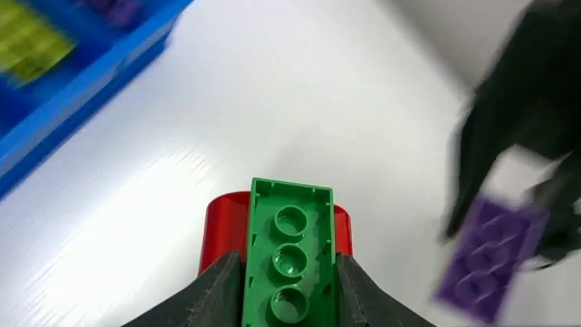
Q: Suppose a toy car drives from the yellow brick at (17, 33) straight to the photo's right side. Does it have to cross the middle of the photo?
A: yes
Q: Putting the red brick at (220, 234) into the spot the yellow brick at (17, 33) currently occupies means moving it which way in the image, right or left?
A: left
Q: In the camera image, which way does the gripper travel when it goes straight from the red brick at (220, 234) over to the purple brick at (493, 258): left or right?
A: right
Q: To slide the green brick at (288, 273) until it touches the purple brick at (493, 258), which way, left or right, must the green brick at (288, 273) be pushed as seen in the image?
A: right
